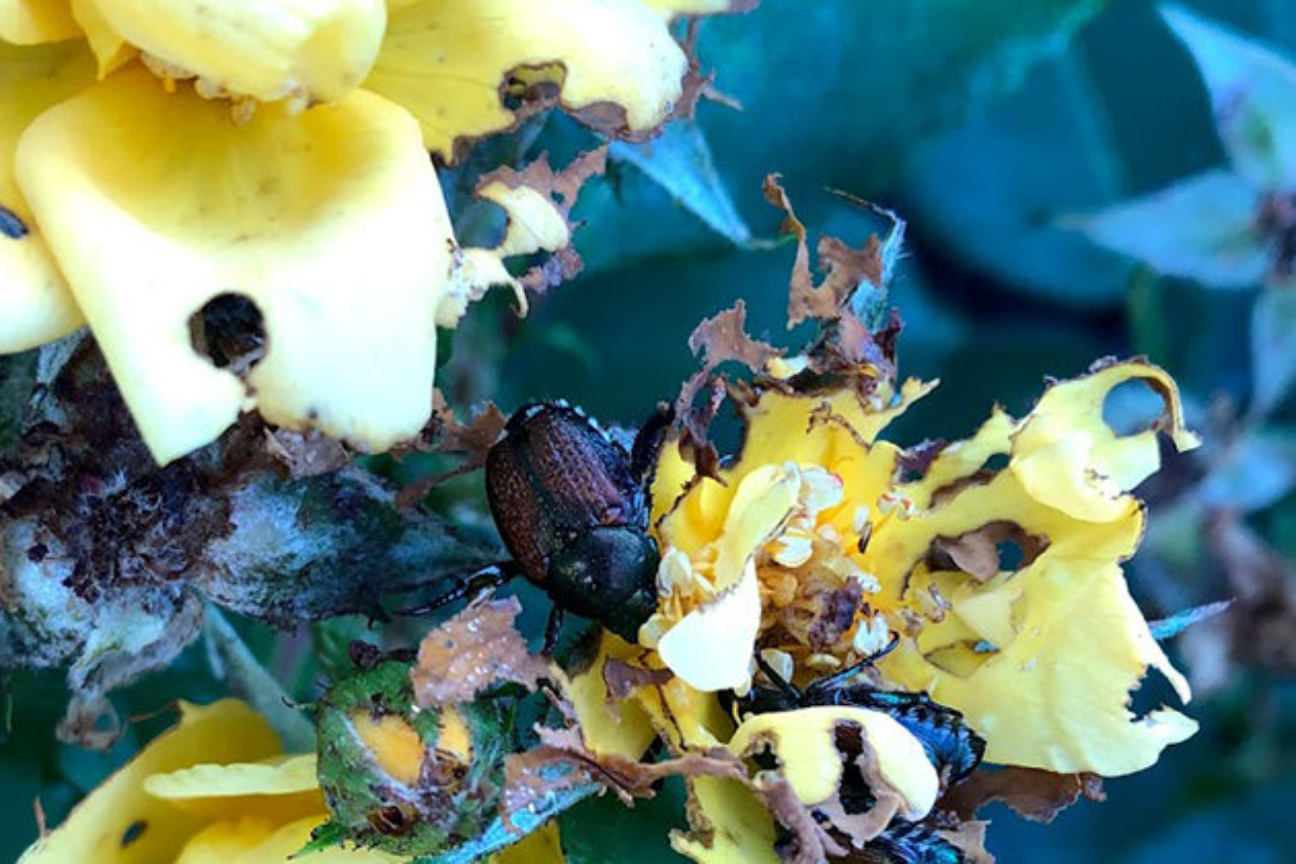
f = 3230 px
- From the camera, how far is the yellow petal at (256, 241)?
A. 11.2 inches
B. 22.9 inches
C. 2.7 inches
D. 5.5 inches
- D. 5.5 inches
- Which is the more distant of the surface at (1222, 447) and the surface at (66, 7)?
A. the surface at (66, 7)
B. the surface at (1222, 447)
- B. the surface at (1222, 447)
- Between the shiny beetle shell at (574, 515) and the yellow petal at (256, 241), what's the distance?
- 0.8 inches
- Need depth of the shiny beetle shell at (574, 515) from the camera.
A. 3.4 inches
B. 5.8 inches
- B. 5.8 inches
- How much distance lies between the surface at (1222, 447) and the surface at (66, 7), point to point?
A. 2.1 inches
B. 10.0 inches
C. 4.6 inches
- C. 4.6 inches
- What's the camera's distance to the surface at (848, 428)?
A. 6.0 inches
B. 0.9 inches
C. 3.2 inches
D. 1.7 inches
- A. 6.0 inches
- Please verify whether the lens is less than 3 inches from the surface at (381, 103).
A. Yes
B. No
- B. No
